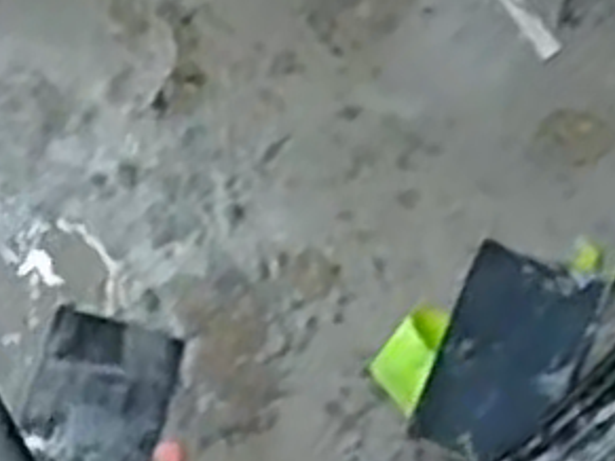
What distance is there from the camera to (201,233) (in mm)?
745

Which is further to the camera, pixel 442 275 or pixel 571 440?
pixel 442 275

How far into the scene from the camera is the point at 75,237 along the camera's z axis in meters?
0.75

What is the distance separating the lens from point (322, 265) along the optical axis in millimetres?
743

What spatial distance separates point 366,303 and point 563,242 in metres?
0.11

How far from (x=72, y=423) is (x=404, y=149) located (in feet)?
0.74

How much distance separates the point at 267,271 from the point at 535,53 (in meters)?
0.19

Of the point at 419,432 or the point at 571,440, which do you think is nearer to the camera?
the point at 571,440

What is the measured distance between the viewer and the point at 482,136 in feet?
2.50

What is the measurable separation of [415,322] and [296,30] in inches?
6.83

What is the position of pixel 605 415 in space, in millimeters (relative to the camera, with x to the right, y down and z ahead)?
(102, 63, 487)

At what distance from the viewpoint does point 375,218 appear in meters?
0.75

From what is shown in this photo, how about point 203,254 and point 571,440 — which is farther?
point 203,254

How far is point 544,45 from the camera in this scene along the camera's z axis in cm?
76.6

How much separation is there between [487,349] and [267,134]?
164mm

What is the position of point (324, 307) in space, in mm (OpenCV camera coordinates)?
(9, 40, 737)

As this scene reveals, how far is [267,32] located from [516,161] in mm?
152

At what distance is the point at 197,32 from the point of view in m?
0.77

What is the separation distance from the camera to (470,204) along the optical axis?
29.57 inches

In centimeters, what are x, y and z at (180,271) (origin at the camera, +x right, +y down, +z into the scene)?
(-6.6, 2.2, 74.2)

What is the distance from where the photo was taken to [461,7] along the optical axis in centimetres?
76.9
